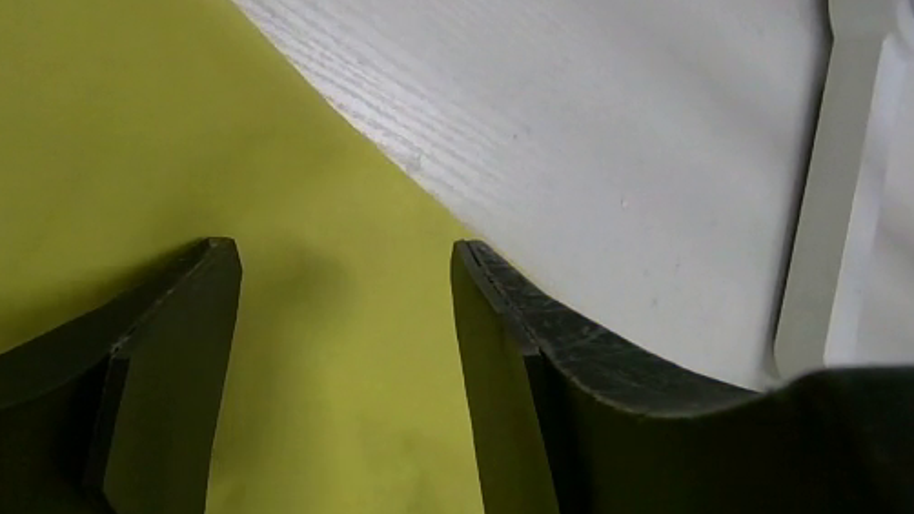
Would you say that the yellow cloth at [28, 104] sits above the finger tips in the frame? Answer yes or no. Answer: Yes.
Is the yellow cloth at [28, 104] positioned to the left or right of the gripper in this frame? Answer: left
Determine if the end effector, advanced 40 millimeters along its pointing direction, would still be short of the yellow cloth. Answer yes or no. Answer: No.
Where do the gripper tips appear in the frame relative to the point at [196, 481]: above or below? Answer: Above.
